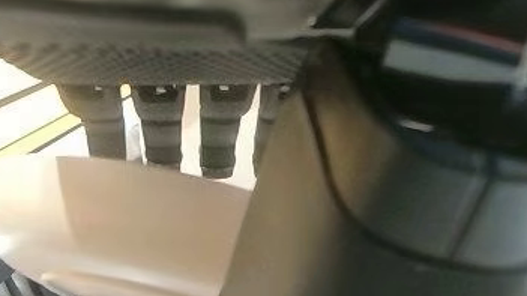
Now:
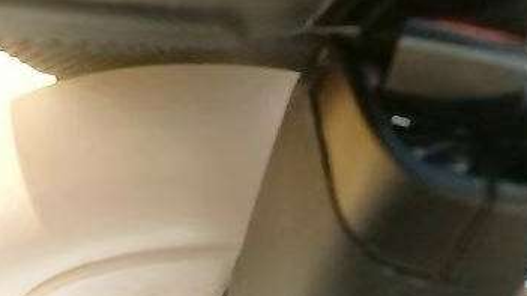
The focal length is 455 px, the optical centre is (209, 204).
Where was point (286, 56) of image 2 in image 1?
on the gripper
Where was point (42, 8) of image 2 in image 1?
on the gripper
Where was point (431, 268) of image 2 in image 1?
on the gripper
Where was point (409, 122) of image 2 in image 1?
on the gripper
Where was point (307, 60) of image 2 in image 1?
on the gripper
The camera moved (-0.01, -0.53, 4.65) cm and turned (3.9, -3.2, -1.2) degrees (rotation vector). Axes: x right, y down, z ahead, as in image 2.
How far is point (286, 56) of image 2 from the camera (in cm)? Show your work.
In image 1: it moves with the camera, so can't triangulate
Depth ~ 6.7 cm
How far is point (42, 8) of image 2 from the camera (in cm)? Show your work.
In image 1: it moves with the camera, so can't triangulate
Depth ~ 6.5 cm
